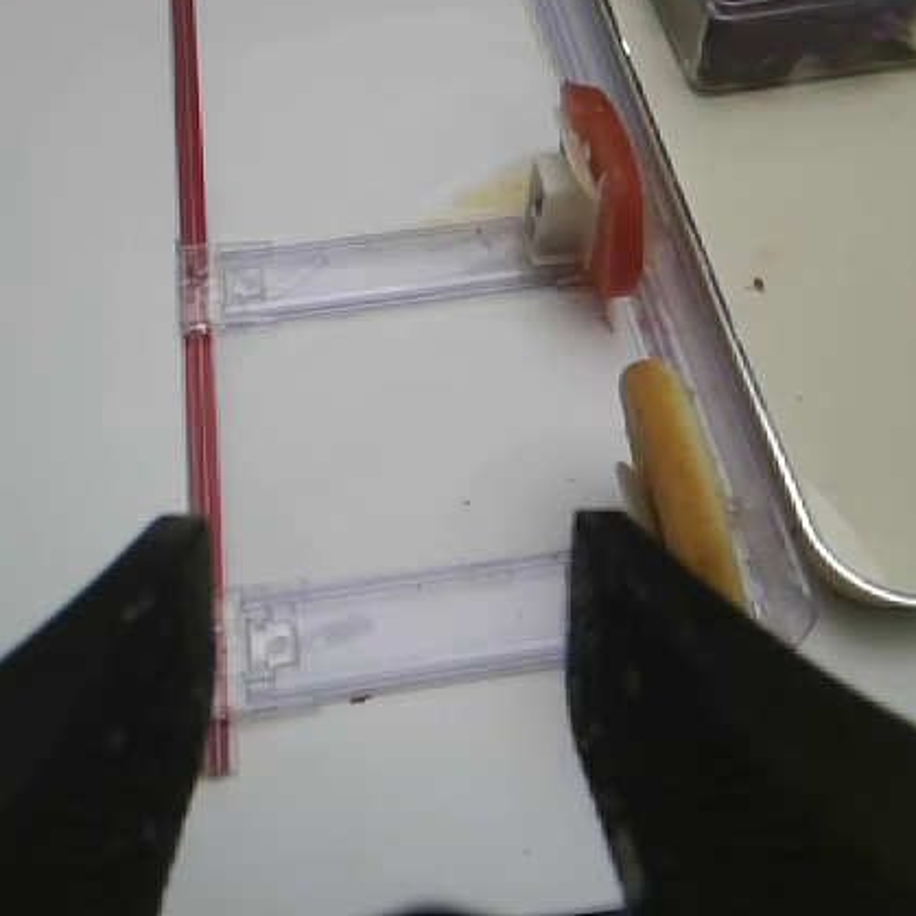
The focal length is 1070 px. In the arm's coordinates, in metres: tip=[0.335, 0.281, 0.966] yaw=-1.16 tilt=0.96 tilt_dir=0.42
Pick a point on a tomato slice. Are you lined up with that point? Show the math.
Tomato slice: pixel (617, 250)
Spot straight below the gripper: (392, 869)
Error right in the image ≈ 0.078 m
Error up in the image ≈ 0.182 m
Image right, in the arm's axes = (cos(yaw), sin(yaw)) = (cos(-1.16), sin(-1.16)) = (0.399, -0.917)
Image up, in the arm's axes = (-sin(yaw), cos(yaw)) = (0.917, 0.399)
Move = error right × image right + error up × image up = 0.078 × (0.399, -0.917) + 0.182 × (0.917, 0.399) = (0.198, 0.001) m
Goal = tip + move = (0.335, 0.281) + (0.198, 0.001) = (0.533, 0.282) m
Distance to move = √(0.198² + 0.001²) = 0.198 m
Lined up (within 0.02 m)? 0.198 ≥ 0.02, so no
